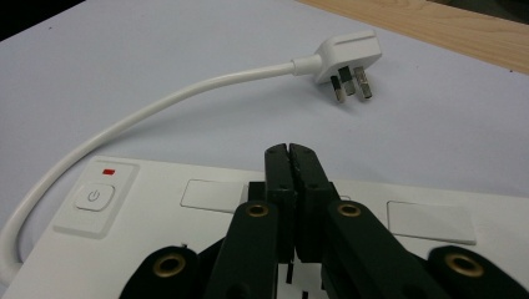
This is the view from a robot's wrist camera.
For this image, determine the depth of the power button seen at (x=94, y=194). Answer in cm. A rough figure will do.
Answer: 13
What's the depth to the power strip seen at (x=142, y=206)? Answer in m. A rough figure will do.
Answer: 0.12
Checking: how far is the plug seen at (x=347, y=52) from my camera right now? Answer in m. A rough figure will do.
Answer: 0.16
